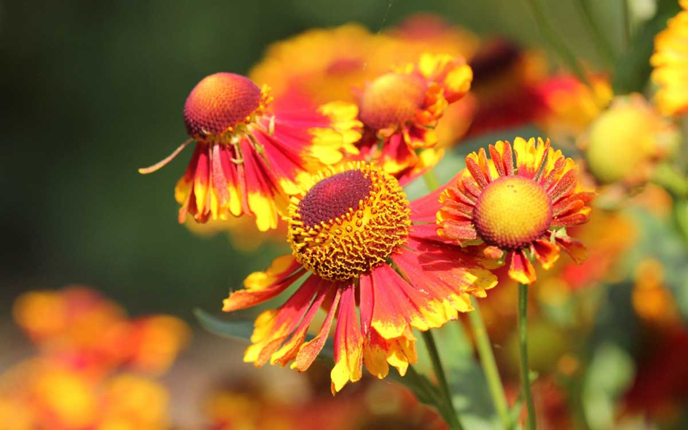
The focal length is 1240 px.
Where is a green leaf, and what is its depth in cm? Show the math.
Position in the image: (325, 354)
Opposite edges: (193, 312), (437, 391)
Apparent span = sqrt((437 - 193)^2 + (391 - 312)^2) = 256 px
Actual span ≈ 4.1 cm
Distance from the camera = focal length * actual span / apparent span = 1240 * 4.1 / 256 = 19.9 cm
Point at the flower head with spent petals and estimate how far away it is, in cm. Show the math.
Position in the image: (359, 275)
Opposite edges: (245, 351), (436, 234)
Apparent span = sqrt((436 - 245)^2 + (351 - 234)^2) = 224 px
Actual span ≈ 3.4 cm
Distance from the camera = focal length * actual span / apparent span = 1240 * 3.4 / 224 = 18.8 cm
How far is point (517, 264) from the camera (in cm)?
17.4
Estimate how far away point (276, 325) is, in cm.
19.4
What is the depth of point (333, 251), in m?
0.190
